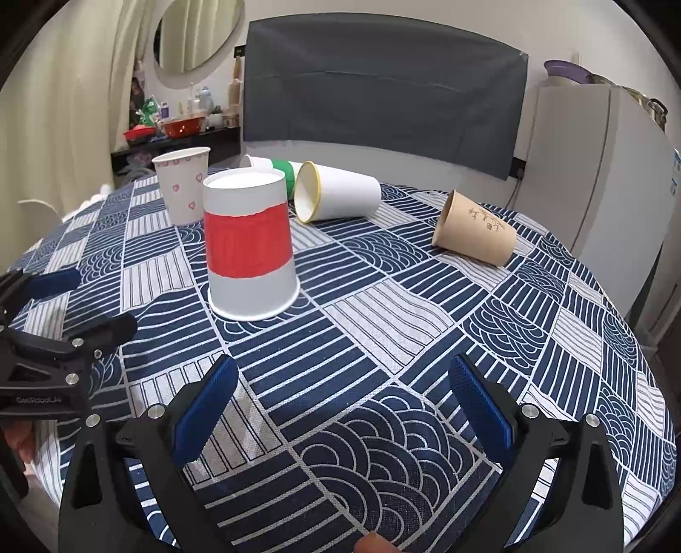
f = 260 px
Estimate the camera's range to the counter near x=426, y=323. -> The camera is separated from the counter near x=426, y=323 by 184 mm.
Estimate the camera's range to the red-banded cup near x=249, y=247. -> The camera is separated from the red-banded cup near x=249, y=247 by 147 mm.
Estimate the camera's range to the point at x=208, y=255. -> The camera is separated from the point at x=208, y=255 by 155 mm.
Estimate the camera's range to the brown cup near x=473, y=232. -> The camera is separated from the brown cup near x=473, y=232 by 239 mm.
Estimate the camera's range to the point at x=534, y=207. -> The camera is separated from the point at x=534, y=207 by 743 mm.
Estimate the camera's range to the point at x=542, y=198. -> The camera is separated from the point at x=542, y=198 by 693 mm.
